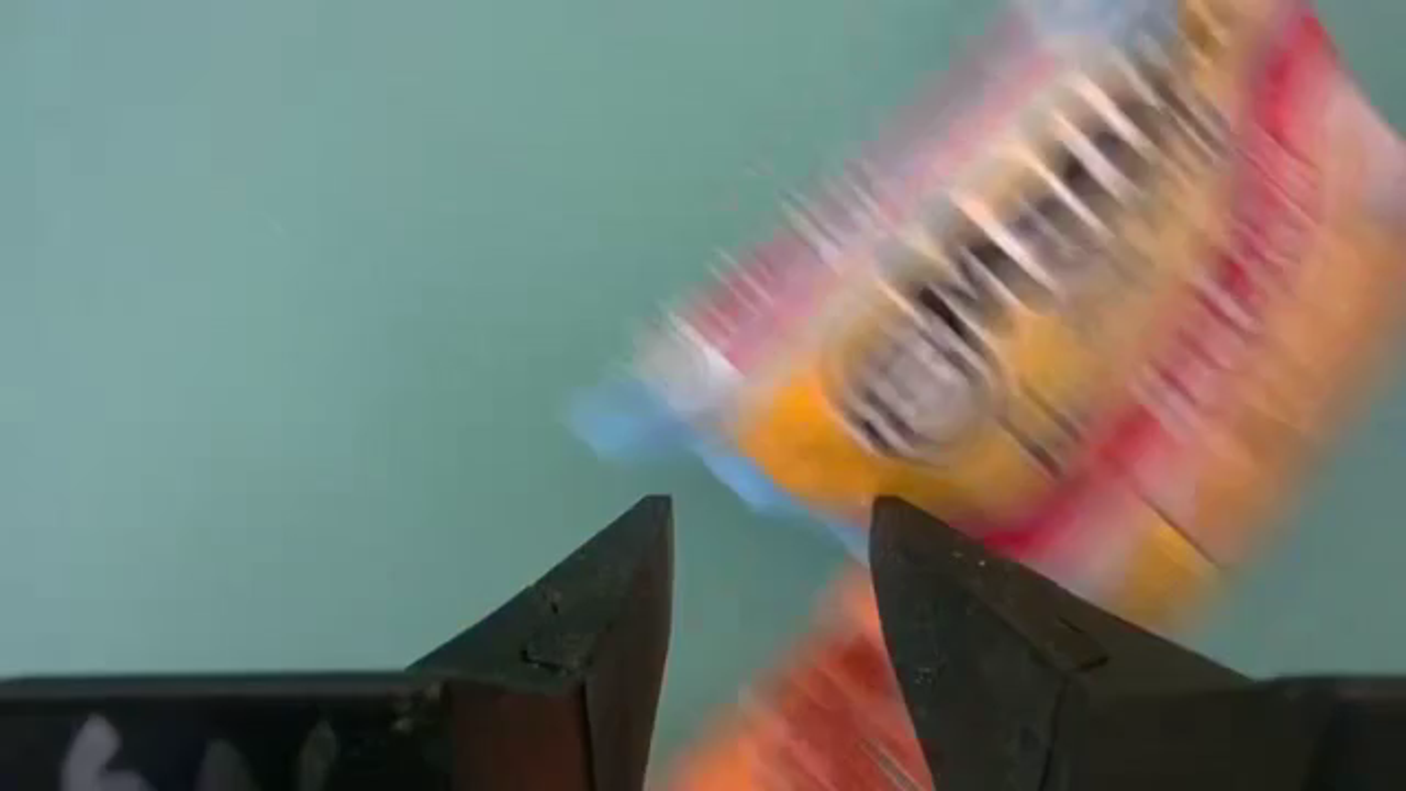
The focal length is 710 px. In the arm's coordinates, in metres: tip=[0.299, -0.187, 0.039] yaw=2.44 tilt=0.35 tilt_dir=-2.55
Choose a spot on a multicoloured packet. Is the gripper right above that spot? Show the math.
Multicoloured packet: pixel (1031, 317)
Going straight down, the gripper lands at: (733, 483)
Error right in the picture ≈ 0.037 m
Error up in the picture ≈ 0.032 m
Picture right, in the arm's axes = (cos(yaw), sin(yaw)) = (cos(2.44), sin(2.44)) = (-0.764, 0.645)
Picture up, in the arm's axes = (-sin(yaw), cos(yaw)) = (-0.645, -0.764)
Move = error right × picture right + error up × picture up = 0.037 × (-0.764, 0.645) + 0.032 × (-0.645, -0.764) = (-0.049, -0.001) m
New position = tip + move = (0.299, -0.187) + (-0.049, -0.001) = (0.250, -0.188) m
Length of the move = √((-0.049)² + (-0.001)²) = 0.049 m
Lined up (within 0.02 m)? 0.049 ≥ 0.02, so no
